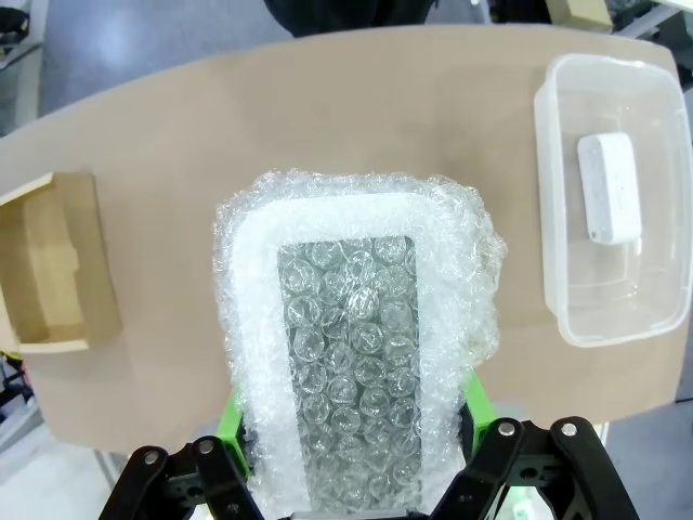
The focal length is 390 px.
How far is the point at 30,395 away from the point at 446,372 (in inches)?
93.66

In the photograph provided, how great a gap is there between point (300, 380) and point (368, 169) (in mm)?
392

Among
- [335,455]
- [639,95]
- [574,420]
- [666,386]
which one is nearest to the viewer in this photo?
[574,420]

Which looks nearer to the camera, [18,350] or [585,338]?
[585,338]

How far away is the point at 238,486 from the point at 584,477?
3.34 inches

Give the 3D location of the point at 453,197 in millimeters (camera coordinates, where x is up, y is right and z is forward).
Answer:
(19, 29, 108)

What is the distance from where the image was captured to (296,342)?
4.22 inches

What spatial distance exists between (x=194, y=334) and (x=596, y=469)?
528 millimetres

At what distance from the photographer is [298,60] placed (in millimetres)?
451

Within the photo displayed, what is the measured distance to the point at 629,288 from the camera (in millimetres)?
468

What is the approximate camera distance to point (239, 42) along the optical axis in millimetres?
1314

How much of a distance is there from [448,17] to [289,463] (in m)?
1.520

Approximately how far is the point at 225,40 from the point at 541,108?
134.7 centimetres

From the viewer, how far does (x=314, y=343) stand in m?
0.108

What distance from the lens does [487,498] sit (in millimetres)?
74

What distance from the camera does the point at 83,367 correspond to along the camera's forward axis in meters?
0.546

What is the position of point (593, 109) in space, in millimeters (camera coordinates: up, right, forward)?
(210, 330, 432)

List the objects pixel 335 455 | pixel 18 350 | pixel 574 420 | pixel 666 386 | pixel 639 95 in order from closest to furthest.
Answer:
pixel 574 420, pixel 335 455, pixel 639 95, pixel 18 350, pixel 666 386

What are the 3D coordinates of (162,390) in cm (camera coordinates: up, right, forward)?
(-19.2, -28.8, 54.0)

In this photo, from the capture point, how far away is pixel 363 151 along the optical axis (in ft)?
1.529

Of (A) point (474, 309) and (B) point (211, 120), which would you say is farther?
(B) point (211, 120)

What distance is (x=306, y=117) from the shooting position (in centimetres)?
46.3

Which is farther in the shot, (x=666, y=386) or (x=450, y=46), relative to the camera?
(x=666, y=386)
